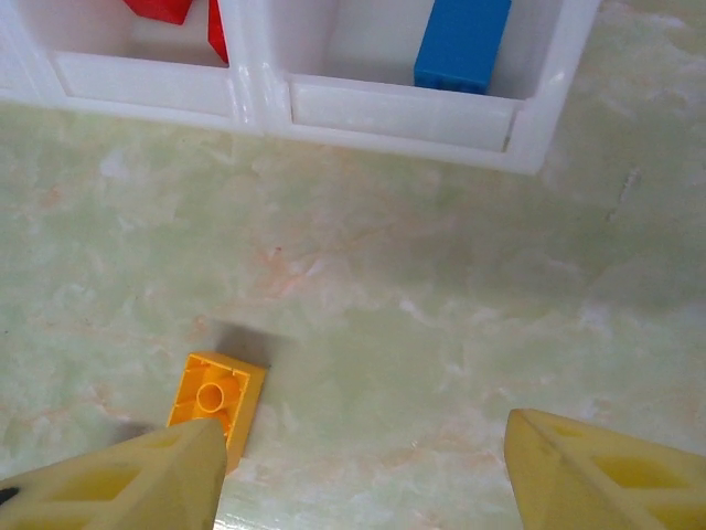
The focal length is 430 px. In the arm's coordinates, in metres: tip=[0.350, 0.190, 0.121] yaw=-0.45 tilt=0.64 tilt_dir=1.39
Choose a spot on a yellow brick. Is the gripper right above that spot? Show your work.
Yellow brick: at (214, 398)
Spot straight below the gripper: (408, 386)
Gap right in the image ≈ -0.086 m
Gap up in the image ≈ -0.003 m
Image right, in the arm's axes = (cos(yaw), sin(yaw)) = (cos(-0.45), sin(-0.45)) = (0.900, -0.435)
Image up, in the arm's axes = (-sin(yaw), cos(yaw)) = (0.435, 0.900)
Move = gap right * image right + gap up * image up = -0.086 * (0.900, -0.435) + (-0.003) * (0.435, 0.900) = (-0.079, 0.035) m
New position = tip + move = (0.350, 0.190) + (-0.079, 0.035) = (0.271, 0.225) m
Distance to move = sqrt((-0.079)^2 + 0.035^2) = 0.086 m
Lined up (within 0.02 m)? 0.086 >= 0.02, so no
